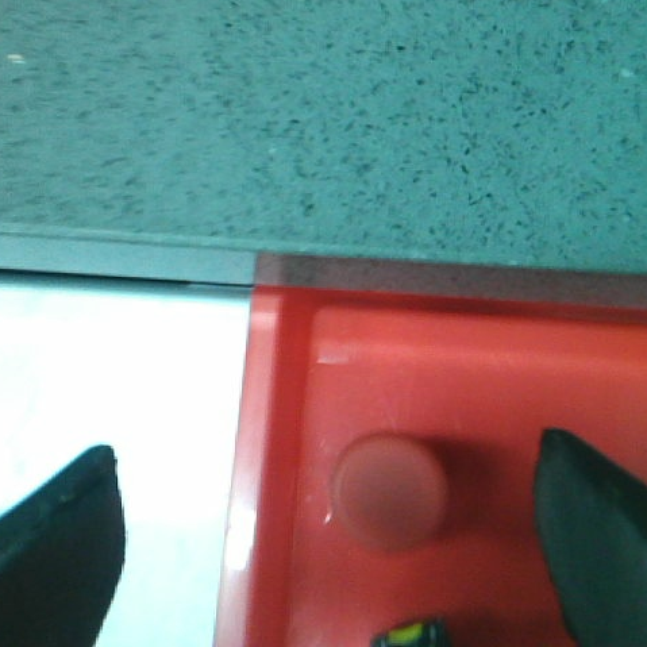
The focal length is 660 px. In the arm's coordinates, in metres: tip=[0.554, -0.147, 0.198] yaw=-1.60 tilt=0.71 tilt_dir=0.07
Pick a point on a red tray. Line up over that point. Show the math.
Red tray: at (469, 377)
Where the gripper would land: (363, 513)
Offset right in the image: about 0.045 m
Offset up in the image: about 0.057 m
Image right, in the arm's axes = (cos(yaw), sin(yaw)) = (cos(-1.60), sin(-1.60)) = (-0.029, -1.000)
Image up, in the arm's axes = (-sin(yaw), cos(yaw)) = (1.000, -0.029)
Move = offset right * image right + offset up * image up = 0.045 * (-0.029, -1.000) + 0.057 * (1.000, -0.029) = (0.056, -0.047) m
Target = tip + move = (0.554, -0.147) + (0.056, -0.047) = (0.610, -0.194) m
Distance to move = sqrt(0.056^2 + (-0.047)^2) = 0.073 m
Lined up already (within 0.02 m)? 0.073 >= 0.02, so no
